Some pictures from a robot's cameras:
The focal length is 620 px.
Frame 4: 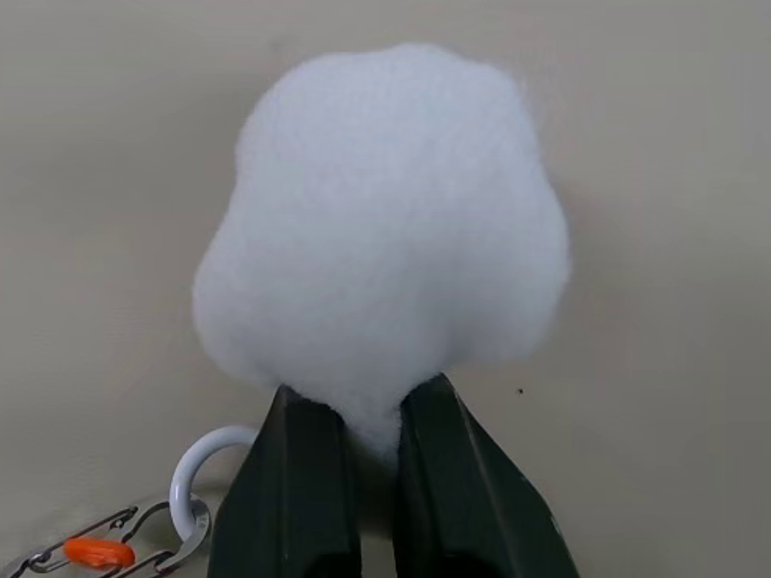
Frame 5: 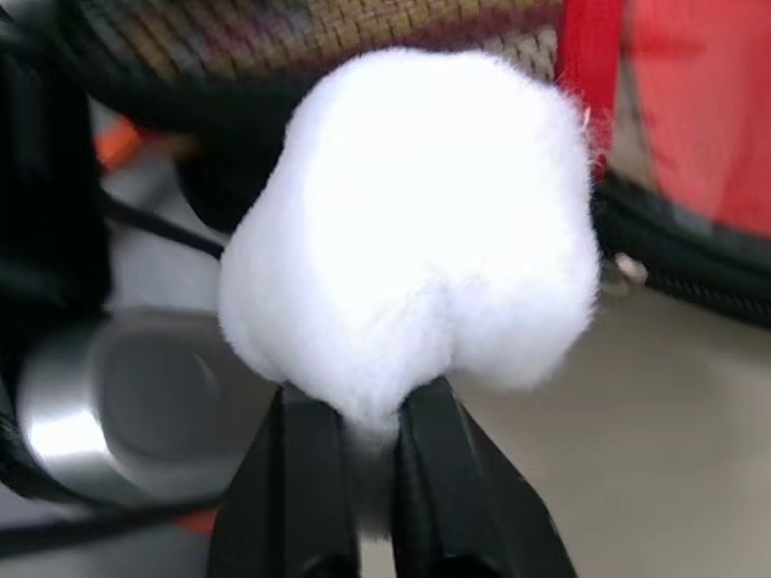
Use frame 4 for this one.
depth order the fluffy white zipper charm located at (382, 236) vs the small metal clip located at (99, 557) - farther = small metal clip
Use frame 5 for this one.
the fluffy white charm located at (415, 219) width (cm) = 4.8
